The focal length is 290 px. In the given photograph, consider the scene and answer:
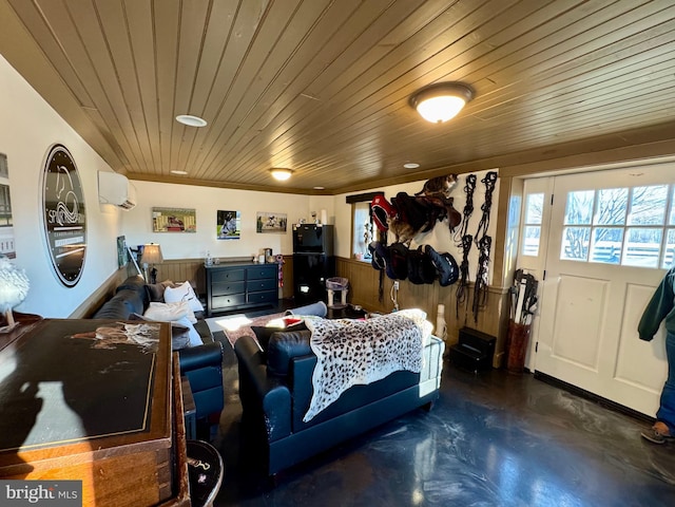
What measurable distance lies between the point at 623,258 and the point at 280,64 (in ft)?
10.0

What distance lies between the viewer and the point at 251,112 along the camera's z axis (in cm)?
191

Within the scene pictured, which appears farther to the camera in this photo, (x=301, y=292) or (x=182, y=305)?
(x=301, y=292)

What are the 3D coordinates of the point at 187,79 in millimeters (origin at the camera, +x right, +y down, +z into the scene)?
(-771, -890, 1487)

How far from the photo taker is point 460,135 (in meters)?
2.36

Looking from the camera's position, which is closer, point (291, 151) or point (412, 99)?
point (412, 99)

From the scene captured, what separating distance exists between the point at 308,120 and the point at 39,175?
62.6 inches

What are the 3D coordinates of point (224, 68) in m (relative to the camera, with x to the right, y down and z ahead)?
(-0.54, -0.88, 1.38)

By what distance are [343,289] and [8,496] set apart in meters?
4.71

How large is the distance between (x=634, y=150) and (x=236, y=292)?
504 cm

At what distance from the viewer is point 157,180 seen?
4570 mm

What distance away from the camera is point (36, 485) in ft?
1.70

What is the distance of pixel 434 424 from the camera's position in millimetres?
2285

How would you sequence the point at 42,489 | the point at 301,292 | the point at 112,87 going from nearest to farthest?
the point at 42,489 → the point at 112,87 → the point at 301,292

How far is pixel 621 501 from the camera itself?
5.46ft

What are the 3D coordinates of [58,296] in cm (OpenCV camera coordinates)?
(-172, 26, 179)

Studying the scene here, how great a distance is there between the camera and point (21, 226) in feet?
4.60

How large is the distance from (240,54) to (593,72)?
163cm

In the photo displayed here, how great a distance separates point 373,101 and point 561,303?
106 inches

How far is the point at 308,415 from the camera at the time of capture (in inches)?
67.9

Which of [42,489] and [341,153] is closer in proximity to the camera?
[42,489]

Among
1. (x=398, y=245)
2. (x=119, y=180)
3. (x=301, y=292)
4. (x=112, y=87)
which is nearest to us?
(x=112, y=87)

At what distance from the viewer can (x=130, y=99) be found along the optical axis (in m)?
1.75
